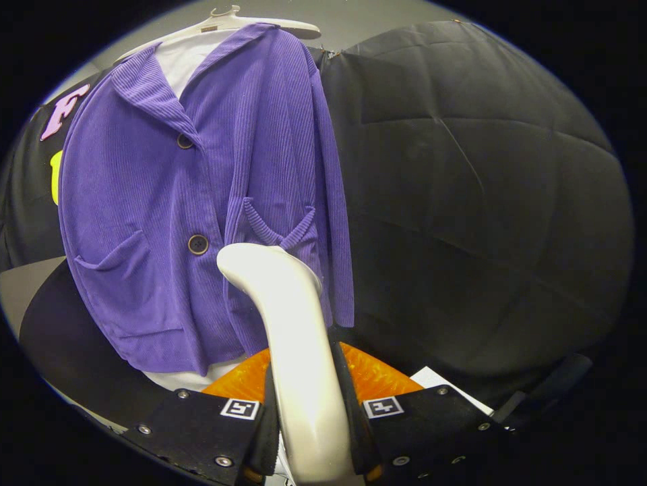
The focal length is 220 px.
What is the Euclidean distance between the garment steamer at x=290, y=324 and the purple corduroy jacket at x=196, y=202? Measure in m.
0.17m.
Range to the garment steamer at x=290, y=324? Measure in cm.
11cm.
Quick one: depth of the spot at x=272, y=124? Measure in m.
0.21m.
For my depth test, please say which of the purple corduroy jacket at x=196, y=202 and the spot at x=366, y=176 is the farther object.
The spot at x=366, y=176.
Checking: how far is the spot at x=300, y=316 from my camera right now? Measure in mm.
120mm.
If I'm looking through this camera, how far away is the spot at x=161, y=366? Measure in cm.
22cm.
